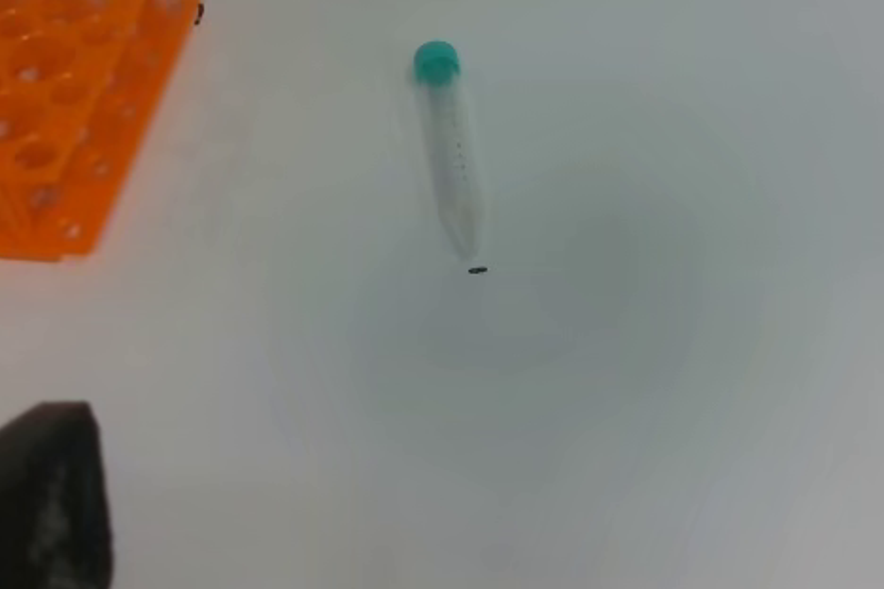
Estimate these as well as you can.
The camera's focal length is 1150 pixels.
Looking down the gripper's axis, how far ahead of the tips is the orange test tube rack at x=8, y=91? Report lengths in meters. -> approximately 0.350 meters
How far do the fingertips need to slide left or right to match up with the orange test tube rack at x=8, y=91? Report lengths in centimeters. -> 19.0 centimeters left
